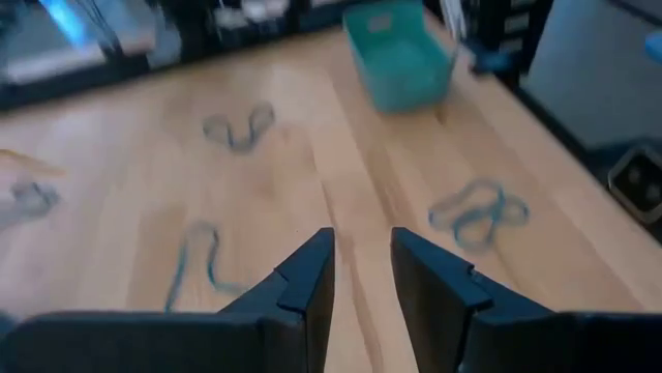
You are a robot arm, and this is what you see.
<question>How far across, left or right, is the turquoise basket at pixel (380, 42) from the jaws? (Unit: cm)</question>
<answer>right: 5.2</answer>
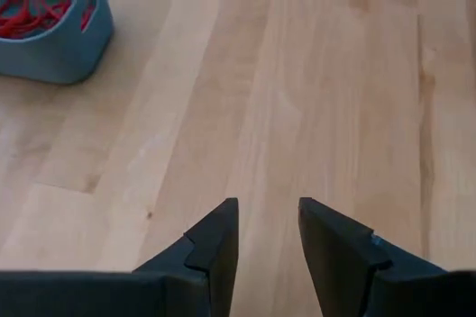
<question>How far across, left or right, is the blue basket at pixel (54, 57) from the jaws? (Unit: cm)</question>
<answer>left: 14.6</answer>
